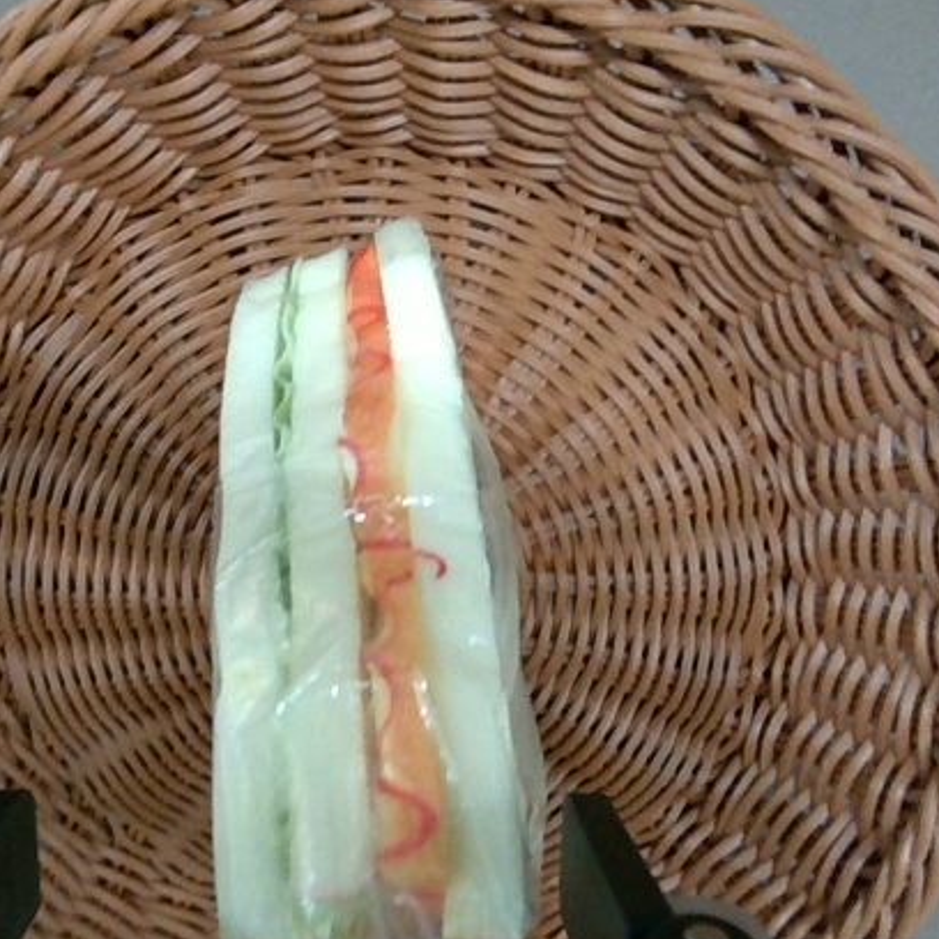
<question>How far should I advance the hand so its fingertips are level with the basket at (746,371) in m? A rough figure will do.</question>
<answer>0.07</answer>
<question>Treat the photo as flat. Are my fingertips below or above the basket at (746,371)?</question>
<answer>below</answer>
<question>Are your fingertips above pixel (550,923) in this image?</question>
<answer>yes</answer>
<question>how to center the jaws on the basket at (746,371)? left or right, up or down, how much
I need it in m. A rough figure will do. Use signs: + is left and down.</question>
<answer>[-0.11, -0.08]</answer>
